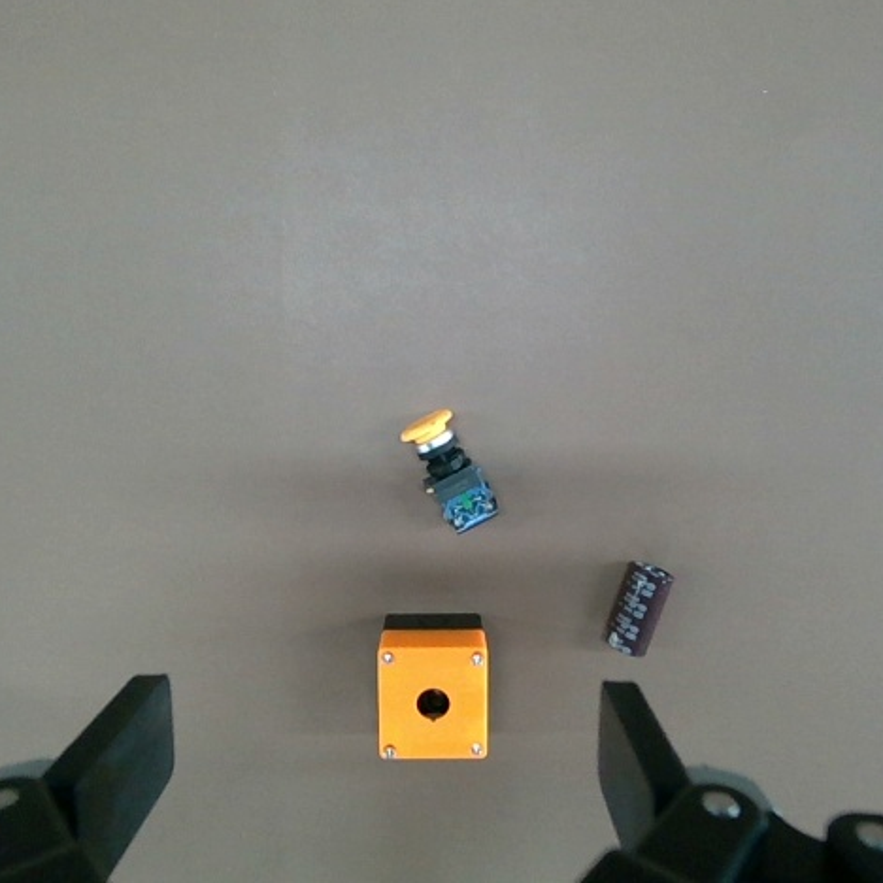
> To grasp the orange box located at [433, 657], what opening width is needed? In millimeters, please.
72 mm.
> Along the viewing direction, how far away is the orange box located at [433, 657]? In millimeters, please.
479 mm.
